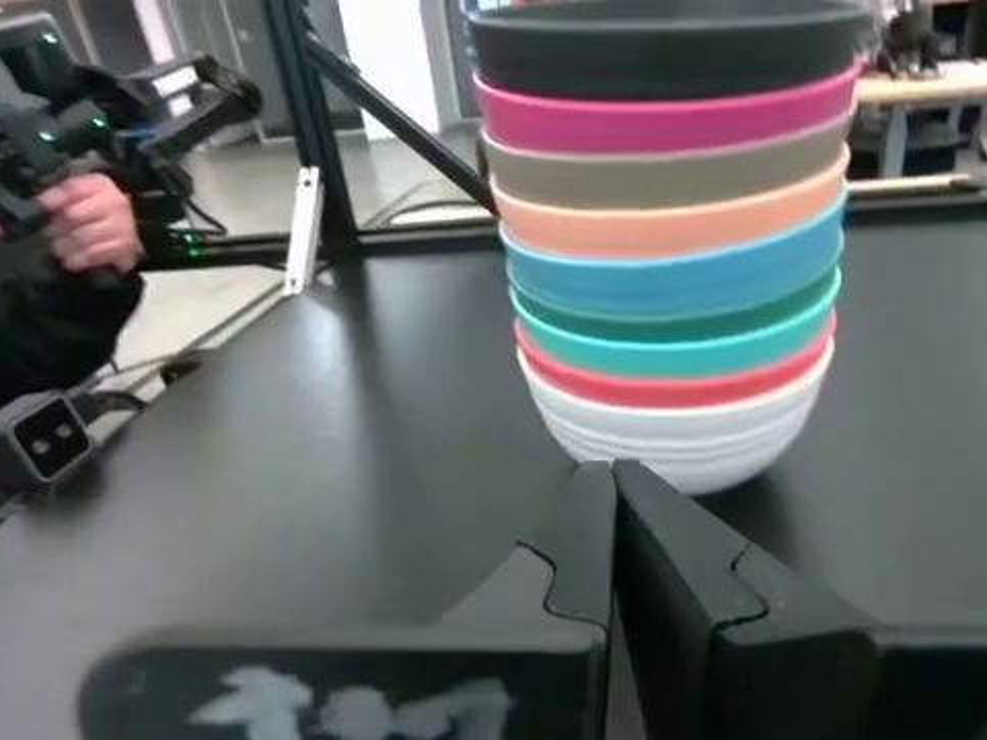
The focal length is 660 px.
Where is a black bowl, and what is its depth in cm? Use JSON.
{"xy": [611, 50], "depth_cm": 21.2}
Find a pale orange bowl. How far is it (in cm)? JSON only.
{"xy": [574, 233], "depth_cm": 25.0}
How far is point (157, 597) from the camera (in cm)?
32.1
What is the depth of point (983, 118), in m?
4.857
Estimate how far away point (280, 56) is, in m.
0.707
